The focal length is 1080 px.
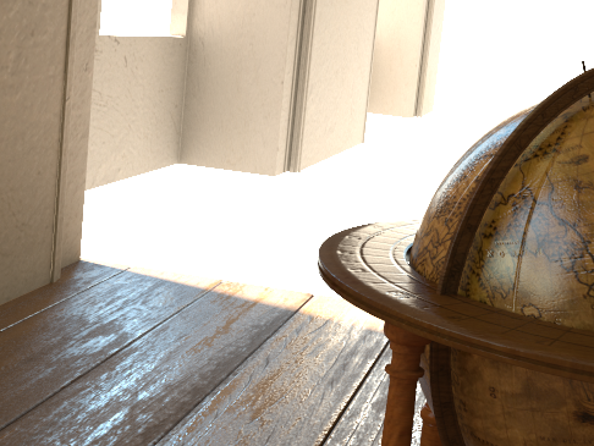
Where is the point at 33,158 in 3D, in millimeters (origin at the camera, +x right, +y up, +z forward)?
(-1221, 303, 5114)

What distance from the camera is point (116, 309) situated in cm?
512

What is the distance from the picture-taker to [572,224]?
180cm

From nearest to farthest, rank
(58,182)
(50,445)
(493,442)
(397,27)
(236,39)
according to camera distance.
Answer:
1. (493,442)
2. (50,445)
3. (58,182)
4. (236,39)
5. (397,27)

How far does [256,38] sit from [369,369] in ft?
17.8

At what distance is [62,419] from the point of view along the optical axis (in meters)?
3.77

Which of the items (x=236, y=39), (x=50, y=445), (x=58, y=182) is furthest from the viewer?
(x=236, y=39)

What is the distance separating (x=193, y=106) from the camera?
9737mm

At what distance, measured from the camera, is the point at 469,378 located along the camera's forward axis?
6.32ft

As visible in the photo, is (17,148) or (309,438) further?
(17,148)

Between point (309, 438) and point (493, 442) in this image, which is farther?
point (309, 438)

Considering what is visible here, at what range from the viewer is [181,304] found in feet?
17.4

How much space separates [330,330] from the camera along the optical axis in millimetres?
5094

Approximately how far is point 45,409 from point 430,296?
2.31 m

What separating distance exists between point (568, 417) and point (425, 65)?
15.9m

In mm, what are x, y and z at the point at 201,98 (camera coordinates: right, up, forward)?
(-854, 1115, 9711)

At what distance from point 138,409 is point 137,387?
0.74ft

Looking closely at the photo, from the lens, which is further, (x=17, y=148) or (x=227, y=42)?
(x=227, y=42)

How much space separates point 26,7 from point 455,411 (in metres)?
3.48

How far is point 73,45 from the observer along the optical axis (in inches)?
210

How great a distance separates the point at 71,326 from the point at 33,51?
125 cm

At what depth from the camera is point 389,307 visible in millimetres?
1800

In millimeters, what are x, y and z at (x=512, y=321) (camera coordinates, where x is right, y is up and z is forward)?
(353, -162, 1762)
